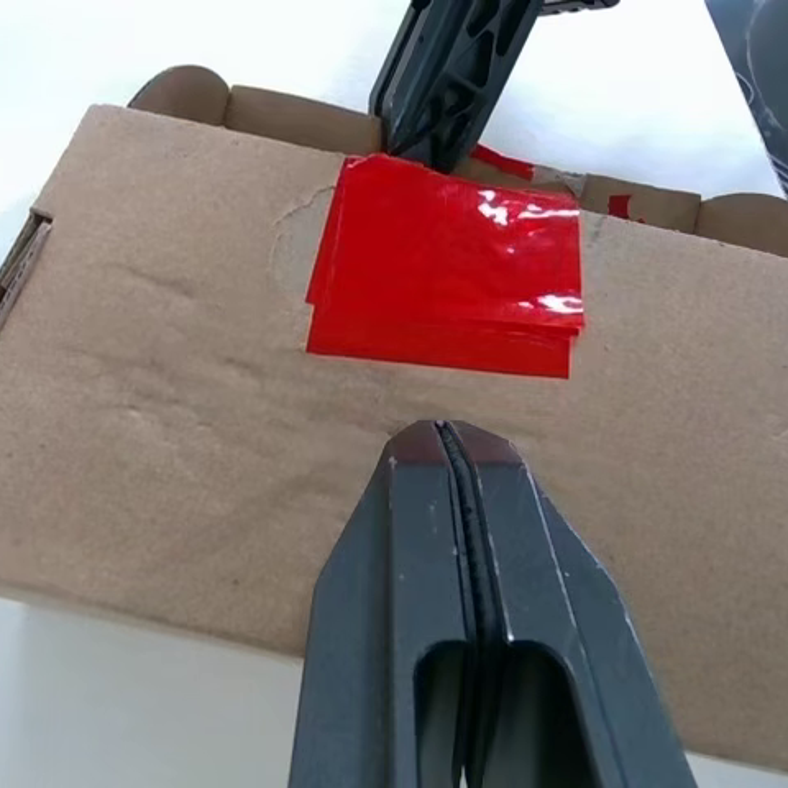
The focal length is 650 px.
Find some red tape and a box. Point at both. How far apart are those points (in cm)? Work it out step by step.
Red tape: at (439, 271), depth: about 11.7 cm
Box: at (128, 447), depth: about 9.9 cm
Gap across the image: about 5.7 cm
Depth gap = 11.7 - 9.9 = 1.8 cm
Total distance = sqrt(gap across the image^2 + depth gap^2) = sqrt(5.7^2 + 1.8^2) = 6.0 cm
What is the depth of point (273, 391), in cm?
10.5
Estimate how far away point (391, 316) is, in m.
0.112
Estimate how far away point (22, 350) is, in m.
0.103
